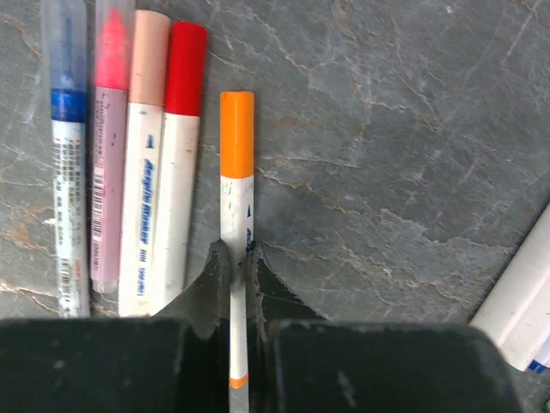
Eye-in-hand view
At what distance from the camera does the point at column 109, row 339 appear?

3.2 centimetres

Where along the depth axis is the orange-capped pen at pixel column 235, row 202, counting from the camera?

13.6 centimetres

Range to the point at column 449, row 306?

16.4 centimetres

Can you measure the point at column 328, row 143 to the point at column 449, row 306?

8.8 centimetres

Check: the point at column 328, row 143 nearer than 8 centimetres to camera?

no

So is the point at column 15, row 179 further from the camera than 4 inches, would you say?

yes

